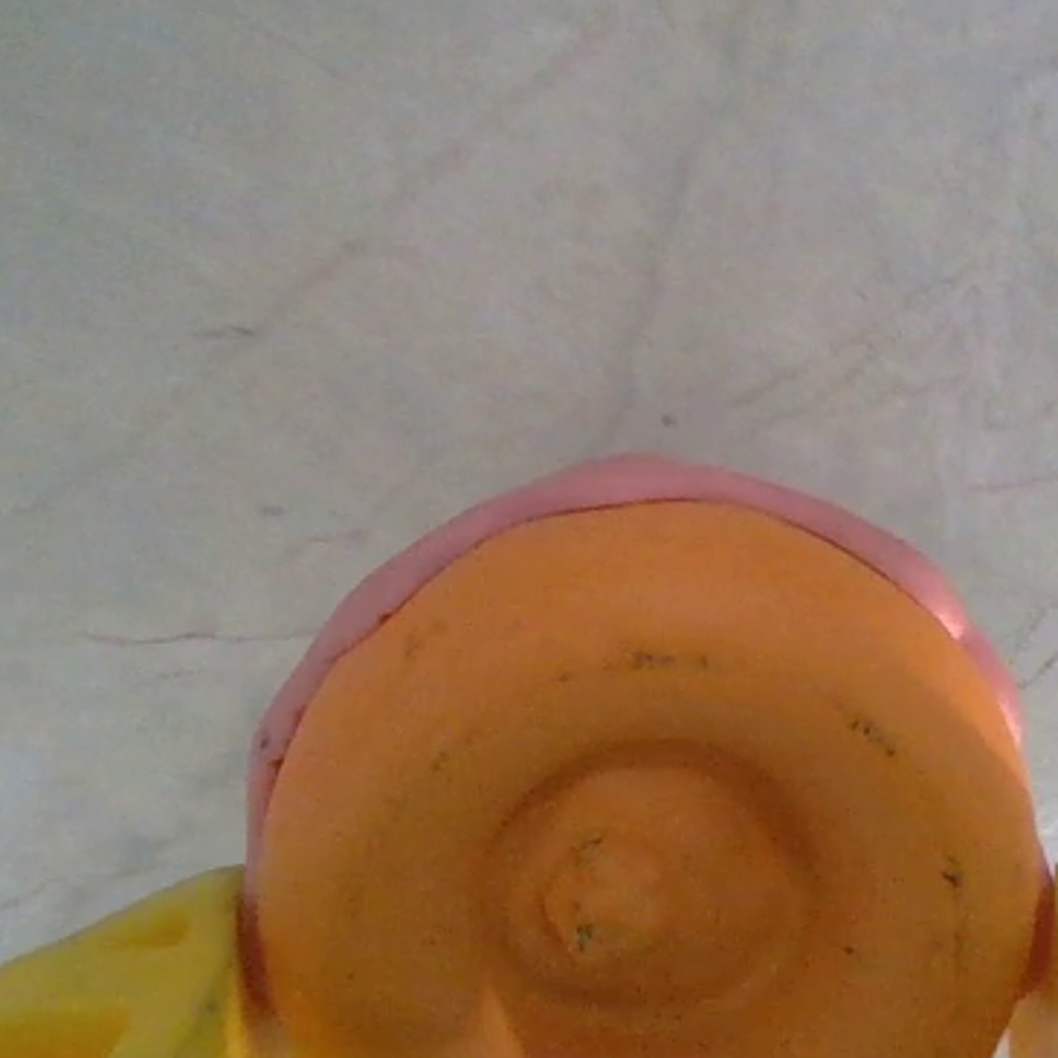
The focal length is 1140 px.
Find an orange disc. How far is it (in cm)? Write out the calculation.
Position in the image: (650, 850)
Edges: (265, 855), (1039, 855)
Size in pixels = 1039 − 265 = 774 px
Physical size ≈ 5.4 cm
Distance from the camera = focal length × physical size / size in pixels = 1140 × 5.4 / 774 = 8.0 cm
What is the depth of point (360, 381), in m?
0.146
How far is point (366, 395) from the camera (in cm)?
14.6
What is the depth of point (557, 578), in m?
0.079
